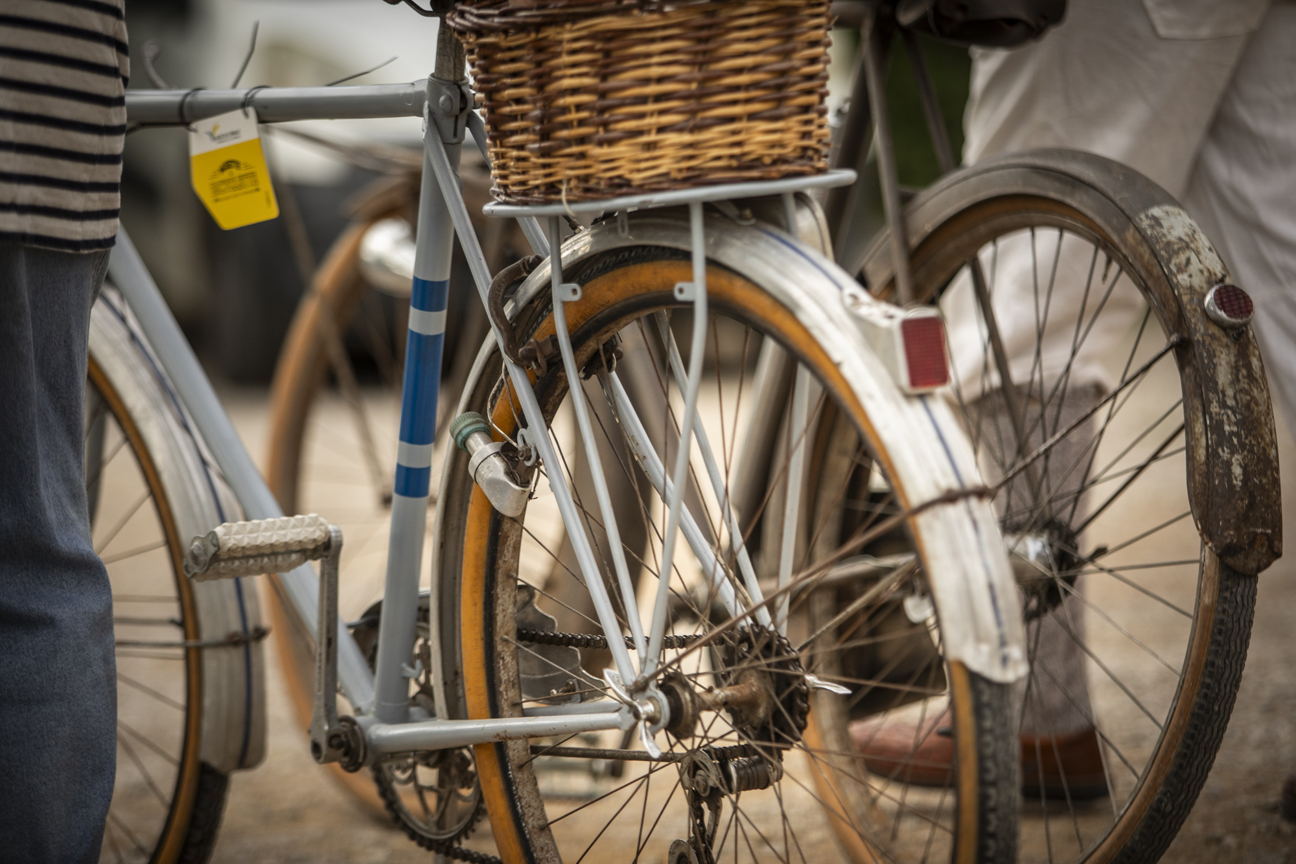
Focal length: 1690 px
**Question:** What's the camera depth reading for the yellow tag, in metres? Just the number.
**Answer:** 1.42

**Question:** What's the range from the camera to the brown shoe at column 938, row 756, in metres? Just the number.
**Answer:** 1.77

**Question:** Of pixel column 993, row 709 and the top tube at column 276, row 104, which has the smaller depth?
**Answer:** pixel column 993, row 709

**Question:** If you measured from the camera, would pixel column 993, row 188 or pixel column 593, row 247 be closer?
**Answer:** pixel column 593, row 247

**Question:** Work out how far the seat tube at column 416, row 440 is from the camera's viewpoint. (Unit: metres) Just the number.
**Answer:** 1.39

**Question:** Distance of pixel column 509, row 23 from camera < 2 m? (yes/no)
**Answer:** Yes

